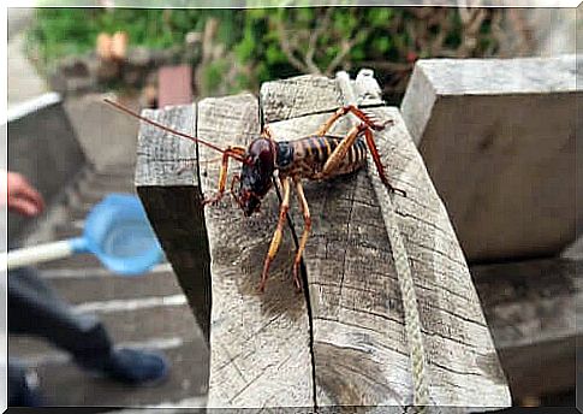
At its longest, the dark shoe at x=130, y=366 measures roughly twenty-six centimetres.
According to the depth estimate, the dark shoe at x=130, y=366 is three hundred fifteen centimetres from the camera.
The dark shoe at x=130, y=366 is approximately ten centimetres in width.
